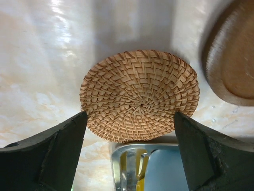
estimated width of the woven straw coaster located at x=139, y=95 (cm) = 10.3
